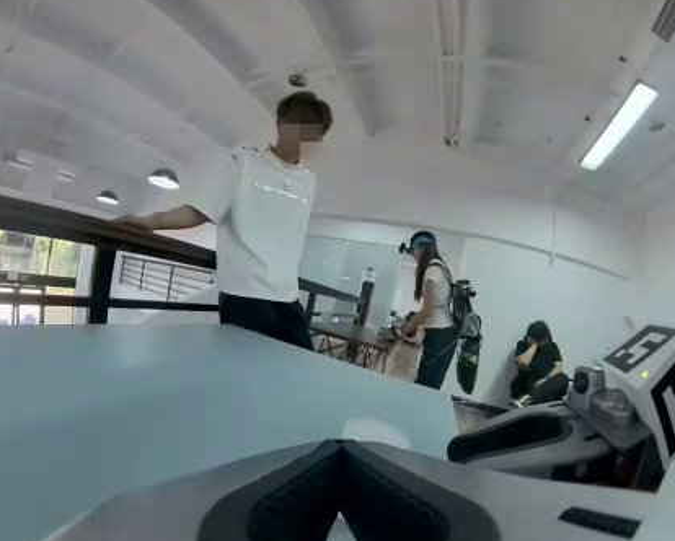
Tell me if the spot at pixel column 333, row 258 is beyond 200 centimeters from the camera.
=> Yes.
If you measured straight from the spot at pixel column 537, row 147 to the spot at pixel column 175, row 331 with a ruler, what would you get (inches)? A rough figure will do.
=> Straight line: 162 inches.
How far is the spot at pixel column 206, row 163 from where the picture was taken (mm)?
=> Its depth is about 4628 millimeters.
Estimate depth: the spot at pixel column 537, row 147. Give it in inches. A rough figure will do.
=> Roughly 104 inches.
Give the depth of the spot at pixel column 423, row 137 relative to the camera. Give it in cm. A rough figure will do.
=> Estimated at 334 centimeters.
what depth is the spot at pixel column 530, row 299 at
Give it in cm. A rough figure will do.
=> Close to 257 centimeters.
